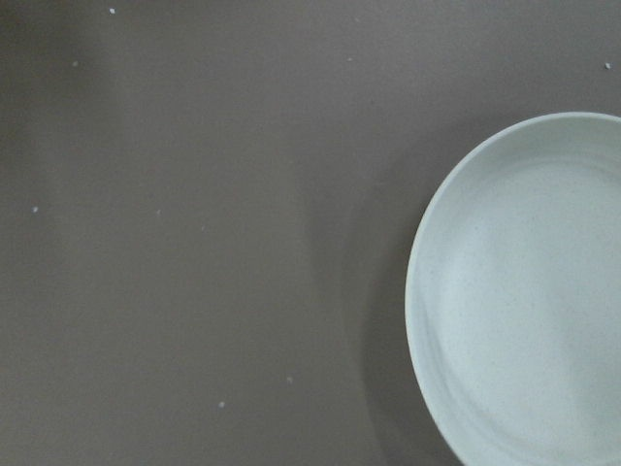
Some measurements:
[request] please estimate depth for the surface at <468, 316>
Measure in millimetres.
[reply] 242 millimetres.
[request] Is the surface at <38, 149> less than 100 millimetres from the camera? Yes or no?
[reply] No.
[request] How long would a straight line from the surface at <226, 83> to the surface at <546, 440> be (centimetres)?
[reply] 25.5 centimetres.
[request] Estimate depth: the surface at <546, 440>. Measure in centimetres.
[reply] 23.7 centimetres.
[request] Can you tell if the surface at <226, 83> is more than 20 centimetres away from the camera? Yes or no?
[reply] Yes.
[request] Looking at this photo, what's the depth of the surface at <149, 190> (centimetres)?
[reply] 23.4 centimetres.
